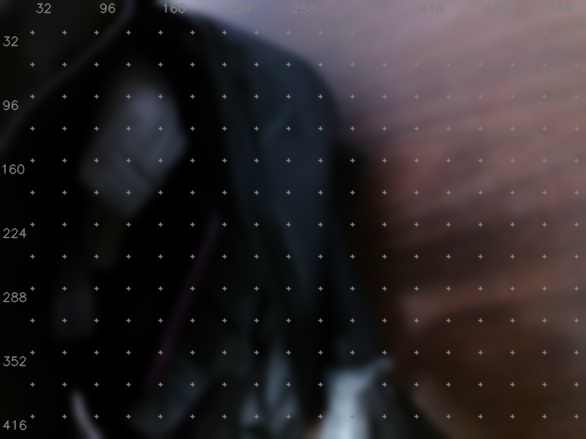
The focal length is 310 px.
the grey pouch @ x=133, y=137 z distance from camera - 14.0cm
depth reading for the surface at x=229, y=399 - 7.5cm
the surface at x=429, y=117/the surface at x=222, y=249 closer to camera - the surface at x=429, y=117
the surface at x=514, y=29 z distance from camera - 9.1cm
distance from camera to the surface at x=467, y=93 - 10.3cm
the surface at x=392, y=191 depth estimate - 11.8cm
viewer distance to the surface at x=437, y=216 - 10.5cm
